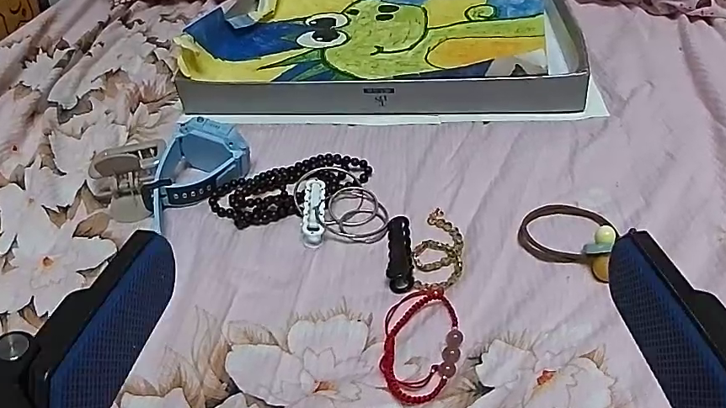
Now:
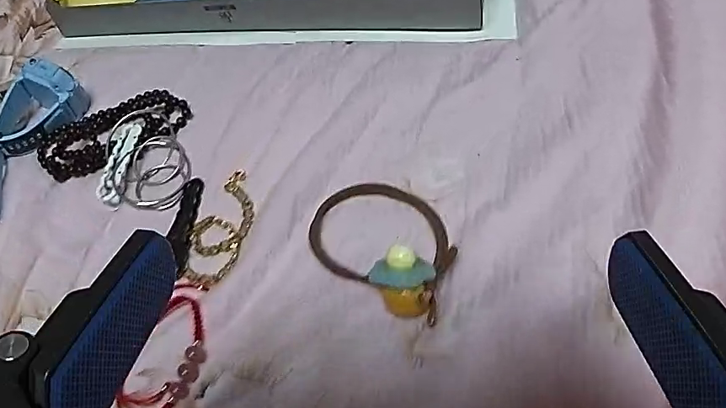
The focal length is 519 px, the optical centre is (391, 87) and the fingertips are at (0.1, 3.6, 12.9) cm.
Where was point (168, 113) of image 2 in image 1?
[348, 170]
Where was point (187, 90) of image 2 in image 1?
[356, 156]
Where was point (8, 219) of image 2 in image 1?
[187, 262]
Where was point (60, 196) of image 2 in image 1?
[243, 240]
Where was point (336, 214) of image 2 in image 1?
[533, 227]
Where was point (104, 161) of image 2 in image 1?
[293, 208]
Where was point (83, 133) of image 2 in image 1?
[259, 187]
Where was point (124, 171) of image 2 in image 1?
[322, 215]
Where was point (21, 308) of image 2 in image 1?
[225, 339]
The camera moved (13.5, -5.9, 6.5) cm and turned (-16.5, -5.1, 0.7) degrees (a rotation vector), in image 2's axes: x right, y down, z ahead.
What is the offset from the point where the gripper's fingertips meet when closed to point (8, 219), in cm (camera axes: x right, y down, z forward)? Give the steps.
Same point in image 1: (187, 262)
Lens distortion: too large to triangulate
Estimated depth: about 24.3 cm
Right of the camera: about -23.2 cm
Down from the camera: about 8.0 cm
From the fingertips = (right, down, depth) - fingertips = (-23.2, 8.0, 24.3) - (0.1, 3.6, 12.9) = (-23.3, 4.4, 11.4) cm
Would closing now pinch that exact spot? no
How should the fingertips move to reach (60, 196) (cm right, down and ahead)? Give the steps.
Same point in image 1: (243, 240)
Lens distortion: too large to triangulate
Estimated depth: about 25.4 cm
Right of the camera: about -19.4 cm
Down from the camera: about 6.4 cm
From the fingertips = (right, down, depth) - fingertips = (-19.4, 6.4, 25.4) - (0.1, 3.6, 12.9) = (-19.5, 2.8, 12.5) cm
Would closing now pinch that exact spot? no
